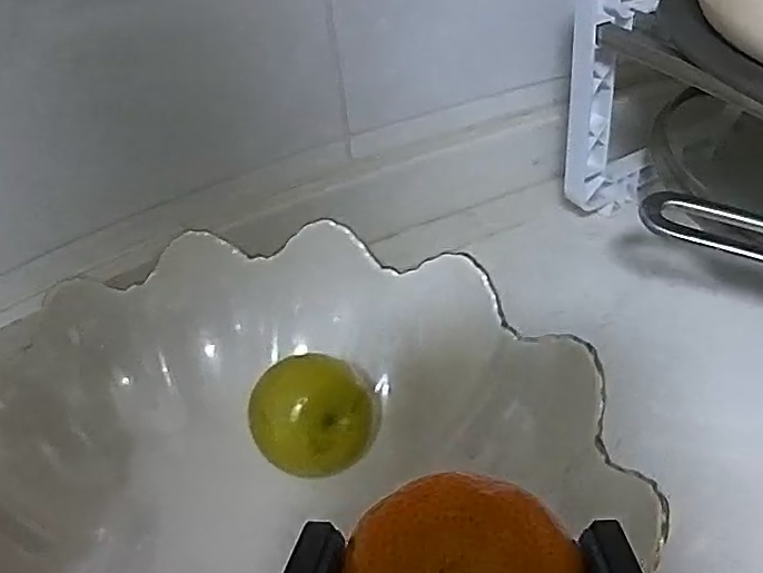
Measured from the camera, the green fruit is 10 inches away.
The estimated width of the green fruit is 2 inches.
